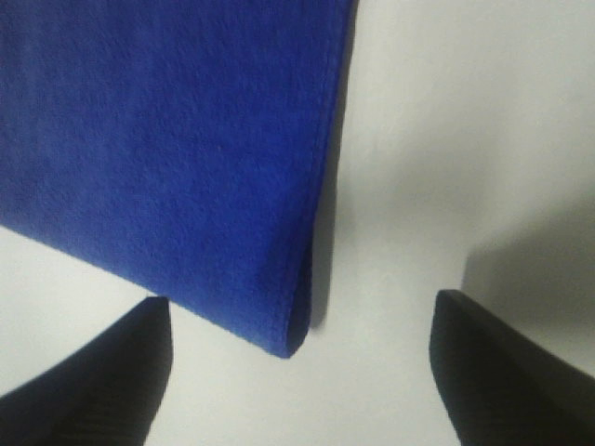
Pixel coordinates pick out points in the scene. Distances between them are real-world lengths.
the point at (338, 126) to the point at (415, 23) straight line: 32 mm
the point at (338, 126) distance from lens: 127 mm
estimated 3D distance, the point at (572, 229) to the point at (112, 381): 103 mm
